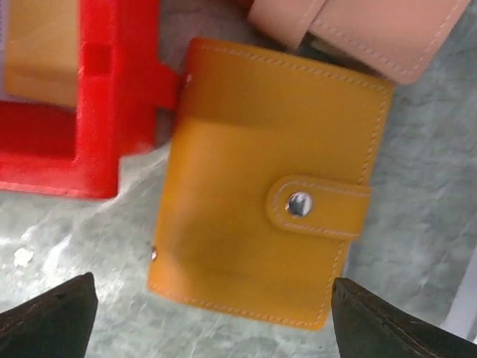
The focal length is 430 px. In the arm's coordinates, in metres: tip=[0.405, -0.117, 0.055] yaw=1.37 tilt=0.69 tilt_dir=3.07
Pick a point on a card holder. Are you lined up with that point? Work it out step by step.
Card holder: pixel (282, 114)
Where the gripper would land if lowered vertically: (220, 266)
Offset right in the image ≈ 0.024 m
Offset up in the image ≈ 0.059 m
Image right, in the arm's axes = (cos(yaw), sin(yaw)) = (cos(1.37), sin(1.37)) = (0.199, 0.980)
Image up, in the arm's axes = (-sin(yaw), cos(yaw)) = (-0.980, 0.199)
Move = offset right · image right + offset up · image up = 0.024 · (0.199, 0.980) + 0.059 · (-0.980, 0.199) = (-0.053, 0.035) m
New position = tip + move = (0.405, -0.117) + (-0.053, 0.035) = (0.352, -0.082) m
Distance to move = √((-0.053)² + 0.035²) = 0.064 m
Lined up (within 0.02 m)? 0.064 ≥ 0.02, so no
